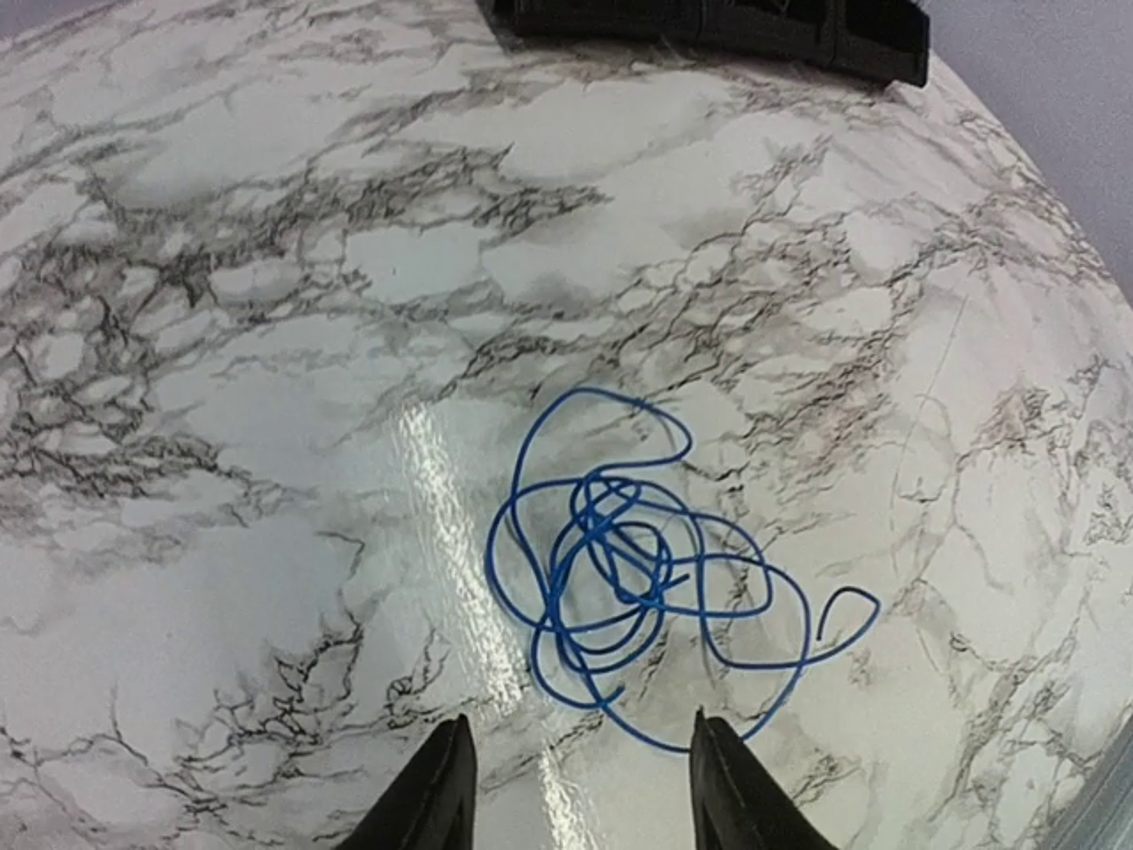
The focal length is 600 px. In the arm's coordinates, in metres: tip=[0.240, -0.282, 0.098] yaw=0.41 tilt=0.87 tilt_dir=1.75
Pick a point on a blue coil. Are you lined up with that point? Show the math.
Blue coil: at (608, 544)
Going straight down, the gripper lands at: (514, 719)
Offset right in the picture ≈ 0.032 m
Offset up in the picture ≈ 0.059 m
Picture right, in the arm's axes = (cos(yaw), sin(yaw)) = (cos(0.41), sin(0.41)) = (0.917, 0.399)
Picture up, in the arm's axes = (-sin(yaw), cos(yaw)) = (-0.399, 0.917)
Move = offset right · picture right + offset up · picture up = 0.032 · (0.917, 0.399) + 0.059 · (-0.399, 0.917) = (0.006, 0.067) m
Goal = tip + move = (0.240, -0.282) + (0.006, 0.067) = (0.246, -0.215) m
Distance to move = √(0.006² + 0.067²) = 0.067 m
Lined up (within 0.02 m)? 0.067 ≥ 0.02, so no
